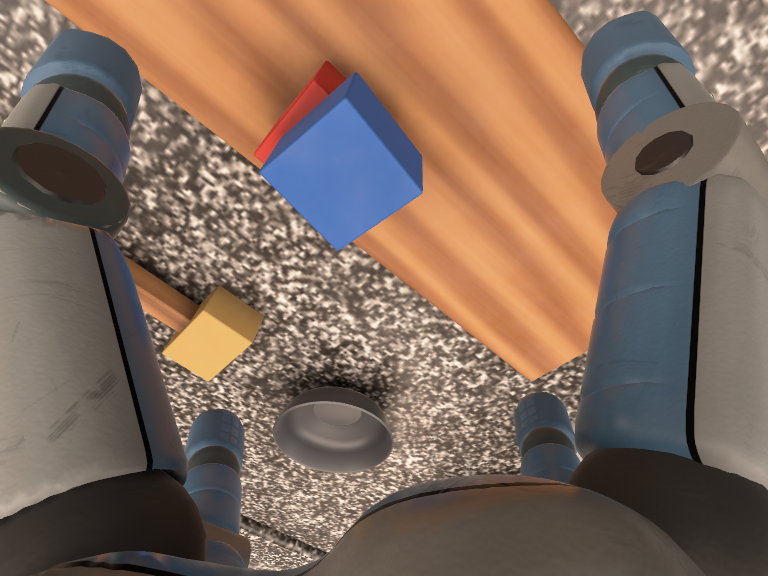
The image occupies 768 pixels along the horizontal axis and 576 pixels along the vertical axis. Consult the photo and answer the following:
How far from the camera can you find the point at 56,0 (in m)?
0.32

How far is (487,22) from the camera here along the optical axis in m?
0.32

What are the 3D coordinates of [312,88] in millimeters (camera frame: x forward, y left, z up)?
(295, 45, 127)

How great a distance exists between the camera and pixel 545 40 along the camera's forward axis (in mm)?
320

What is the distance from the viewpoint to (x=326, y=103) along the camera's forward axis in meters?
0.28

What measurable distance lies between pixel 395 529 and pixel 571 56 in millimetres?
367

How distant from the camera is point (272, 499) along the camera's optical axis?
776 millimetres

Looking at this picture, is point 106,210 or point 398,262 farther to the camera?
point 398,262

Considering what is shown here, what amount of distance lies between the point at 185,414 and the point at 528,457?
0.59m

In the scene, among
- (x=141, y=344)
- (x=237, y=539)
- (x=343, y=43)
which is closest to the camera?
(x=141, y=344)

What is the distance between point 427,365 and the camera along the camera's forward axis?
554mm

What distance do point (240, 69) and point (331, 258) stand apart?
18.8cm

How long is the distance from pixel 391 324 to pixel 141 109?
1.020 ft

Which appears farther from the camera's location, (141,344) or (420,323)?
(420,323)

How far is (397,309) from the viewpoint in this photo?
0.50m

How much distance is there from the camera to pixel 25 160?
6.7 centimetres

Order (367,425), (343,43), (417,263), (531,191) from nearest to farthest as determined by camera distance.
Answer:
(343,43), (531,191), (417,263), (367,425)

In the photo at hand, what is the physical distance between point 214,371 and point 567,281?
382 mm

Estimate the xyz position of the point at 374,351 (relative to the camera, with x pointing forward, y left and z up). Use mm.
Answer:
(544, 11, -75)

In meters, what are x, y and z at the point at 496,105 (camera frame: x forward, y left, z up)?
(0.348, -0.084, 0.137)

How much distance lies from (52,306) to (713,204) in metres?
0.09

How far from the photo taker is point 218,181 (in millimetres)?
421

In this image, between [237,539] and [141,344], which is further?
[237,539]
